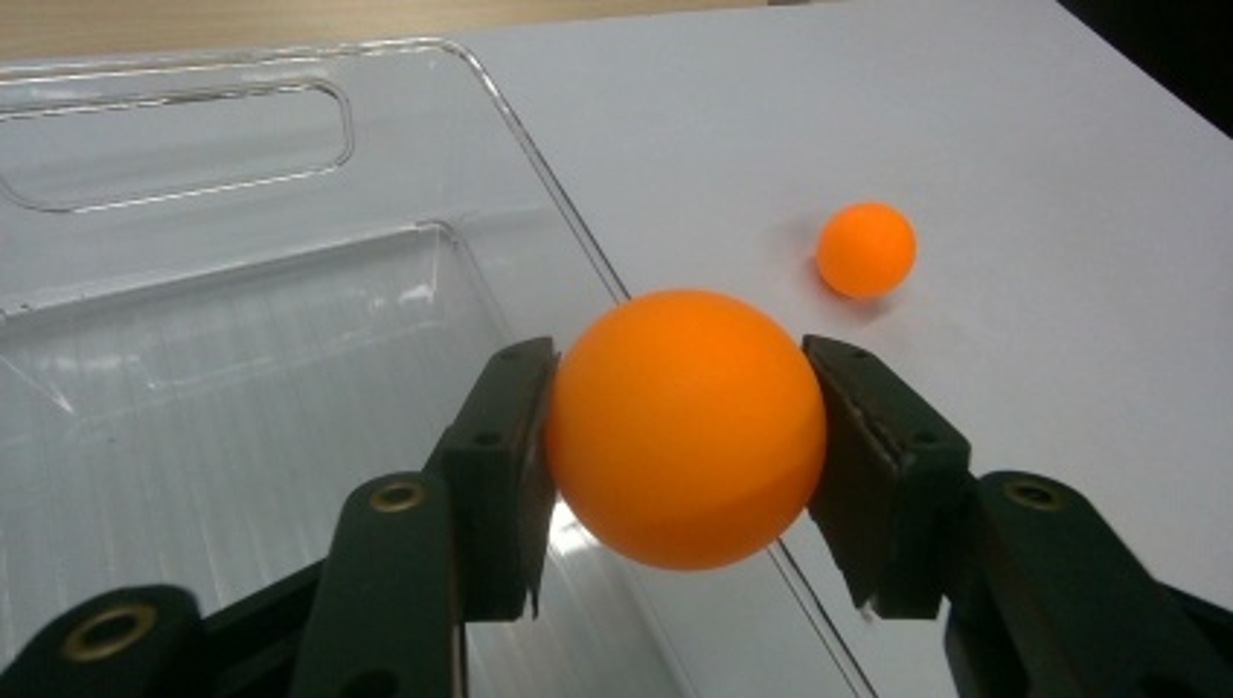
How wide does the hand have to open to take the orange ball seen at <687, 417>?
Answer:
0.034 m
